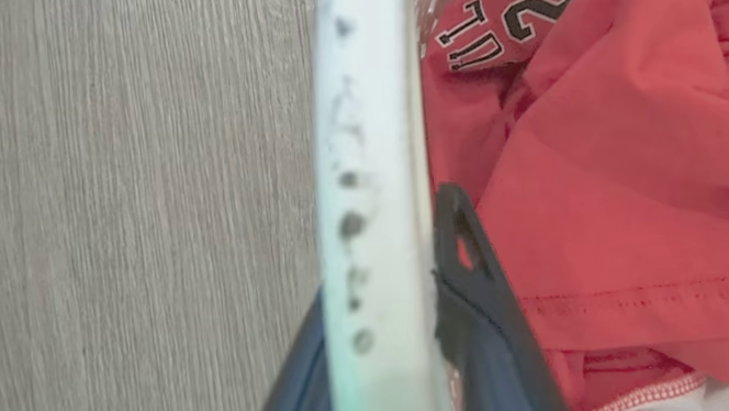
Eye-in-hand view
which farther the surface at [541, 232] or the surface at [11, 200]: the surface at [11, 200]
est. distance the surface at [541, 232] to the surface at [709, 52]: 2.6 inches
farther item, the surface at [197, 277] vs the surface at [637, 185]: the surface at [197, 277]
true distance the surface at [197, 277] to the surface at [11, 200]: 4.2 inches
